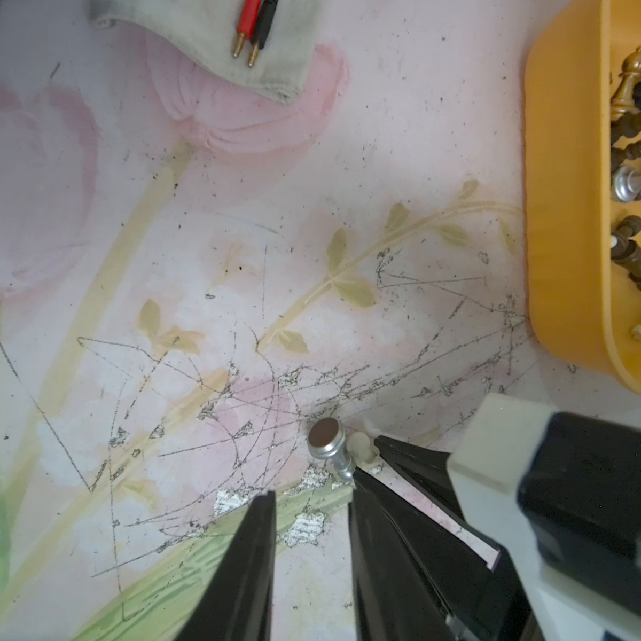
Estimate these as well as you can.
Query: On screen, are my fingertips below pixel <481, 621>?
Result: no
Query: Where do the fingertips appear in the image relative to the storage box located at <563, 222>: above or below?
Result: below
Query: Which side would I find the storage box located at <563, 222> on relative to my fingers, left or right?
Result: right
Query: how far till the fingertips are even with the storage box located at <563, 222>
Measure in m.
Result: 0.155
